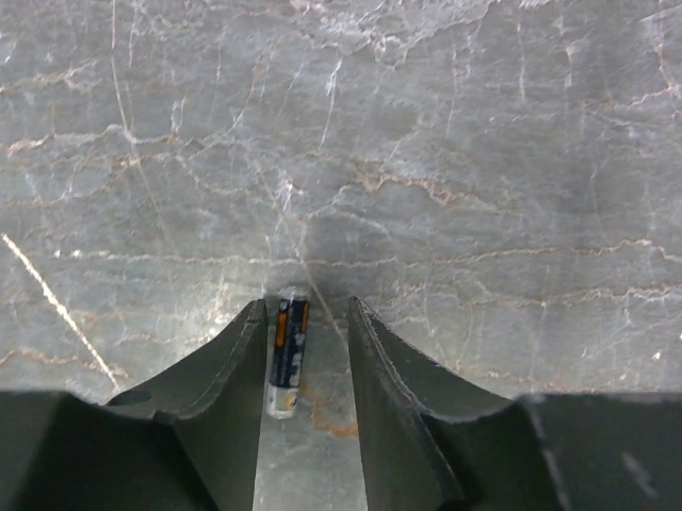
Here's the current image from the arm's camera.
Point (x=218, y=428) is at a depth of 71 millimetres.
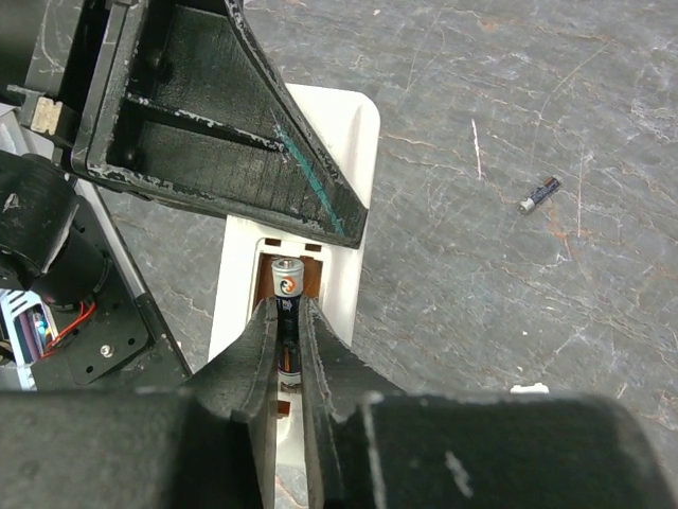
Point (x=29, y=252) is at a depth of 287 millimetres.
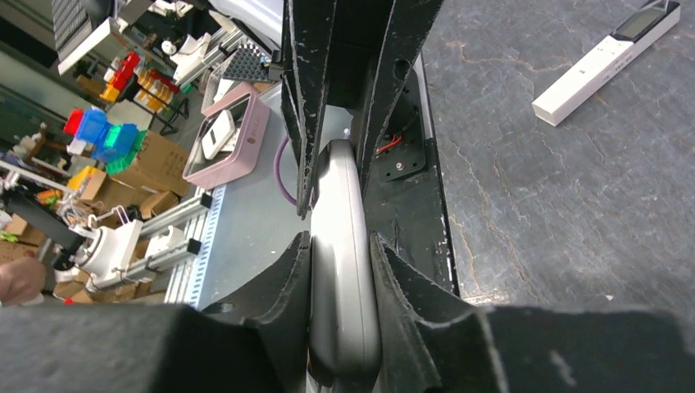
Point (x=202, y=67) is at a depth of 1210 millimetres.
